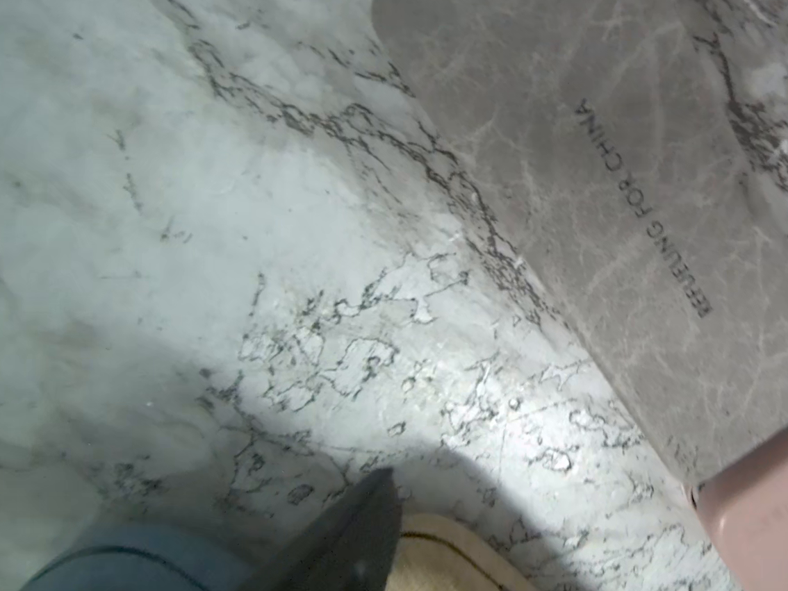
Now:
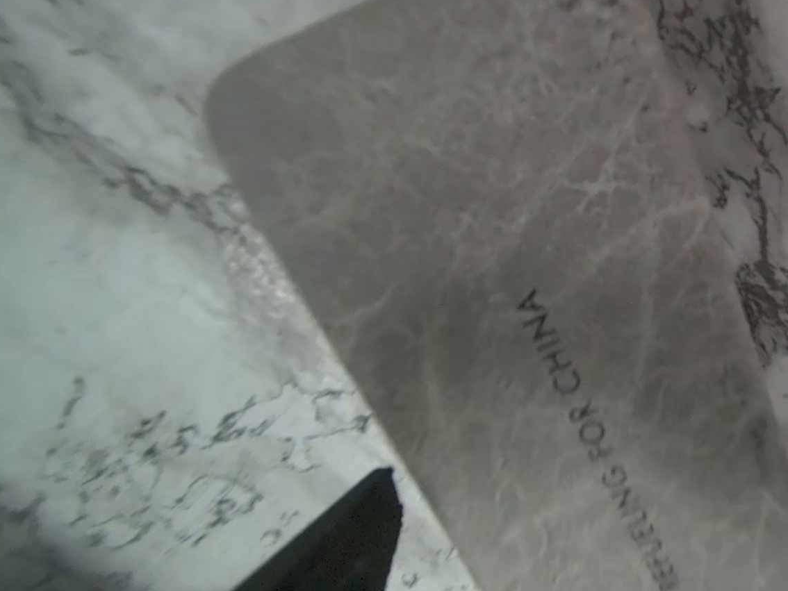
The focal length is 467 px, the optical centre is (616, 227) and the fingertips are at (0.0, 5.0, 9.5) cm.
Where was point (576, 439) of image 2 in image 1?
[625, 203]
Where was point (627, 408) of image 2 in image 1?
[655, 176]
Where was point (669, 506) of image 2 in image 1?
[694, 247]
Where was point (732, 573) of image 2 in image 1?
[746, 296]
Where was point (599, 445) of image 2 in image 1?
[641, 206]
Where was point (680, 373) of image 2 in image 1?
[685, 145]
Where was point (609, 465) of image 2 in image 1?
[650, 221]
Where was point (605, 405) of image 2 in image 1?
[641, 175]
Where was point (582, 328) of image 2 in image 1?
[617, 122]
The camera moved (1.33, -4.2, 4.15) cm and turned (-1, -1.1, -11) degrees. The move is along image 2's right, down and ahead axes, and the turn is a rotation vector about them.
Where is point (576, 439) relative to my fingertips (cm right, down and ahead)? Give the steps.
In image 1: (625, 203)
Lens distortion: small
Without the rotation = (625, 203) rotated by (1, 1.1, 11) degrees = (639, 198)
Parallax in y = 198 - 439 = -241 px
Pixels from centre = 198 - 227 = -29 px
Depth = (focal length * move down - pixels from centre * move ahead) / parallax = (467 * (-4.2) - (-29) * 4.15) / (-241) = (-1961.4 - (-120.35)) / (-241) = -1841.05 / (-241) = 7.6 cm
Right of the camera ~ -0.7 cm
Down from the camera ~ 3.2 cm
From the fingertips = (right, down, depth) - fingertips = (-0.7, 3.2, 7.6) - (0.0, 5.0, 9.5) = (-0.7, -1.8, -1.9) cm
Between the fingers? no
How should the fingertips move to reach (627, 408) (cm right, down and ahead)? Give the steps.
In image 1: (655, 176)
Lens distortion: small
Without the rotation = (655, 176) rotated by (1, 1.1, 11) degrees = (674, 177)
Parallax in y = 177 - 408 = -231 px
Pixels from centre = 177 - 227 = -50 px
Depth = (focal length * move down - pixels from centre * move ahead) / parallax = (467 * (-4.2) - (-50) * 4.15) / (-231) = (-1961.4 - (-207.5)) / (-231) = -1753.9 / (-231) = 7.6 cm
Right of the camera = (x - centre x) * depth / focal length = (627 - 616) * 7.6 / 467 = 0.2 cm
Down from the camera = (y - centre y) * depth / focal length = (408 - 227) * 7.6 / 467 = 2.9 cm
From the fingertips = (right, down, depth) - fingertips = (0.2, 2.9, 7.6) - (0.0, 5.0, 9.5) = (0.2, -2.1, -1.9) cm
Between the fingers? no
